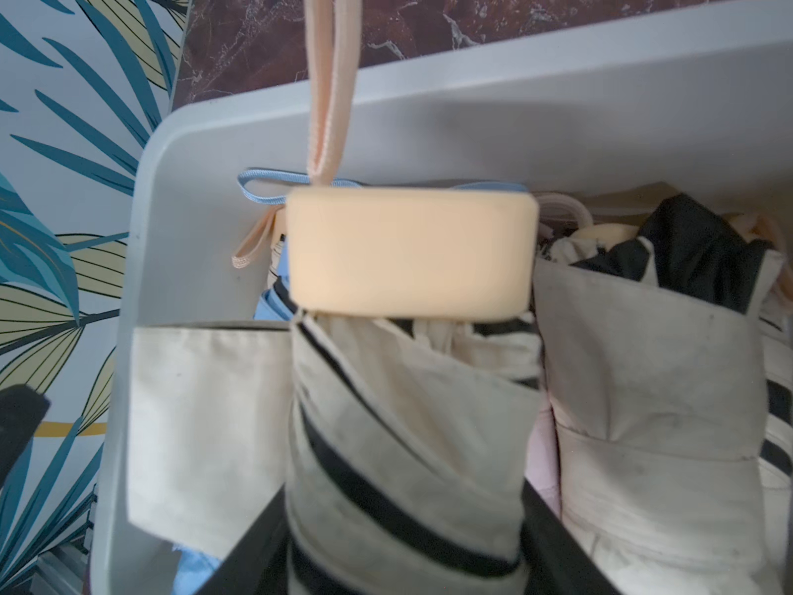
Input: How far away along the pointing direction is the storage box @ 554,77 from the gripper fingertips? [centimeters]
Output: 4.6cm
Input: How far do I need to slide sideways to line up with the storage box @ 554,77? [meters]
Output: Right by 0.041m
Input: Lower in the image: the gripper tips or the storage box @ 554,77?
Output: The gripper tips
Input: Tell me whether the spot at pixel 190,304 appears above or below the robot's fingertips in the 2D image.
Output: Above
